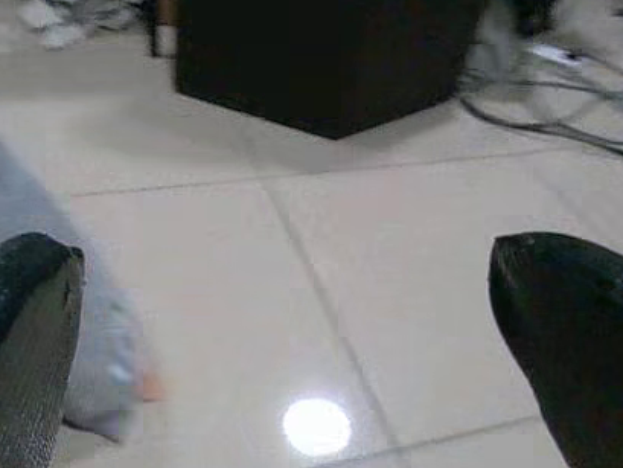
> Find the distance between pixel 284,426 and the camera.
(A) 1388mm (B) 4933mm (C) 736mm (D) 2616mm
(C)
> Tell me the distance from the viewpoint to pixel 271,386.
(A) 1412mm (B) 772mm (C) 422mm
(B)
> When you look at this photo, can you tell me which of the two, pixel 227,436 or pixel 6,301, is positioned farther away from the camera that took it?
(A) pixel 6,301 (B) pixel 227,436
(B)
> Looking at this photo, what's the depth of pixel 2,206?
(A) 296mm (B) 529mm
(B)
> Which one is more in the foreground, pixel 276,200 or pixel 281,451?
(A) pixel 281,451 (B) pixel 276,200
(A)
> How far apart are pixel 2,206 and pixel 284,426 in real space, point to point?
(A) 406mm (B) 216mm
(A)
